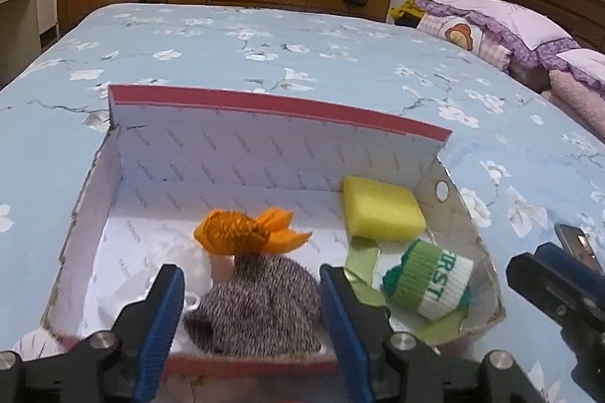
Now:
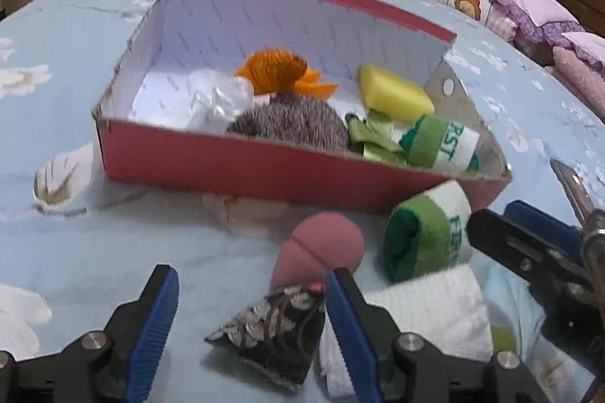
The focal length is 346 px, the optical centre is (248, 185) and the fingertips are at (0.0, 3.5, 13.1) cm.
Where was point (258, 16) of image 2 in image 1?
[221, 140]
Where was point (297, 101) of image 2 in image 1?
[261, 272]
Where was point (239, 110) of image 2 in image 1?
[194, 300]
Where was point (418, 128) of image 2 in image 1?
[404, 265]
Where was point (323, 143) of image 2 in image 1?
[287, 333]
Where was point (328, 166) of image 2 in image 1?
[290, 367]
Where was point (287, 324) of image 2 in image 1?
out of view
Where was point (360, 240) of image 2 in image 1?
out of view
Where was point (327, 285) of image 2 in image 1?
out of view
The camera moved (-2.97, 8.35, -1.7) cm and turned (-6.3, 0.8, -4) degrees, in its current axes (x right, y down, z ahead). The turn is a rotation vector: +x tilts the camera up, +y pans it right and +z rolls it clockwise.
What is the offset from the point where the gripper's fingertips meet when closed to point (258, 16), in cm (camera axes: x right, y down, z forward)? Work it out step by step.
Match in image 1: (221, 140)
Lens distortion: too large to triangulate
Depth by eye ~ 27.7 cm
Right of the camera ~ 0.9 cm
Down from the camera ~ -14.8 cm
From the fingertips = (right, down, depth) - fingertips = (0.9, -14.8, 27.7) - (0.0, 3.5, 13.1) = (0.9, -18.3, 14.6) cm
Between the fingers? no
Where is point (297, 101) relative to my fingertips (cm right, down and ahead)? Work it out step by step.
Match in image 1: (261, 272)
Lens distortion: small
Corrected for the turn = (261, 272) rotated by (6.3, -0.8, 4) degrees = (251, 233)
Shift in y = 233 - 101 = 132 px
Pixels from centre = 233 - 185 = 48 px
Depth = (focal length * move down - pixels from centre * move ahead) / shift = (346 * 8.35 - 48 * (-1.7)) / 132 = (2889.1 - (-81.6)) / 132 = 2970.7 / 132 = 22.5 cm
Right of the camera ~ 3.3 cm
Down from the camera ~ -5.6 cm
From the fingertips = (right, down, depth) - fingertips = (3.3, -5.6, 22.5) - (0.0, 3.5, 13.1) = (3.3, -9.1, 9.4) cm
Between the fingers? no
